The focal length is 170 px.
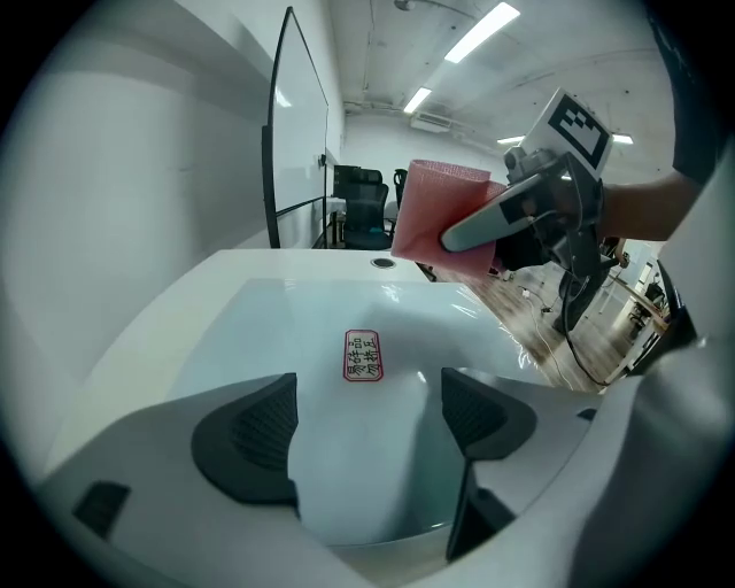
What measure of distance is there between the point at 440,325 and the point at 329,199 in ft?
7.986

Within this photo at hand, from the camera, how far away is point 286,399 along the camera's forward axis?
0.068m

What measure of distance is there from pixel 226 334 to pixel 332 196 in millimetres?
2574

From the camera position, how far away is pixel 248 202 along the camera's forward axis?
2.628ft

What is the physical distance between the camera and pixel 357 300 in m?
0.200

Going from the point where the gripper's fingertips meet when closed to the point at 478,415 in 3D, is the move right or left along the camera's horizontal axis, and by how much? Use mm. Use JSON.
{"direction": "right", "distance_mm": 36}

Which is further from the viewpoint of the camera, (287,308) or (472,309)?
(472,309)

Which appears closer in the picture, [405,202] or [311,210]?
[405,202]

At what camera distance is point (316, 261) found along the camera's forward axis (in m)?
0.420

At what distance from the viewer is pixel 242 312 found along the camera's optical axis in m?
0.160

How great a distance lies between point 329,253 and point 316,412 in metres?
0.432

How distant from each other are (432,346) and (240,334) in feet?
0.587

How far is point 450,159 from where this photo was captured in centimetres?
425.9

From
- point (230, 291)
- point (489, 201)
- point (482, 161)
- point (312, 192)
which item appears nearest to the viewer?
point (489, 201)

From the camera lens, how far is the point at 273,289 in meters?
0.201

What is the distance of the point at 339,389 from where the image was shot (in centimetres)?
10.8

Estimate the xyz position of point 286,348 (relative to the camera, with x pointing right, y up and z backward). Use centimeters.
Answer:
(-7.1, -5.0, -13.3)

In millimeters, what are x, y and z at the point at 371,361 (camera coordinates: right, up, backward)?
(1, -58, -132)

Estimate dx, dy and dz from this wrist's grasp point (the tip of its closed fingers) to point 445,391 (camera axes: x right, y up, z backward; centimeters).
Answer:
(3.4, -0.3, 2.6)

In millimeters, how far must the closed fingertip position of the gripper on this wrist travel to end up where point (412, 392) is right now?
30

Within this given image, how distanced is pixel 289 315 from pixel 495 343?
0.708 ft

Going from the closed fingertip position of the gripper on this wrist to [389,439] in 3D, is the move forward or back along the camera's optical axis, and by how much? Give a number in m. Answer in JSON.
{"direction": "back", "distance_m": 0.027}

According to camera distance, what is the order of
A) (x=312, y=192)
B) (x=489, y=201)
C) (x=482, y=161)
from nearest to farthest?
1. (x=489, y=201)
2. (x=312, y=192)
3. (x=482, y=161)

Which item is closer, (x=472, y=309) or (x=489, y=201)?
(x=489, y=201)

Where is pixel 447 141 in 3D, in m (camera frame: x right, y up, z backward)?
(2.309, 4.432, -3.969)

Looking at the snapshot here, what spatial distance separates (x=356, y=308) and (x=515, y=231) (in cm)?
16.6

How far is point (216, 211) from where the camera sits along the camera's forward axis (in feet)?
1.845
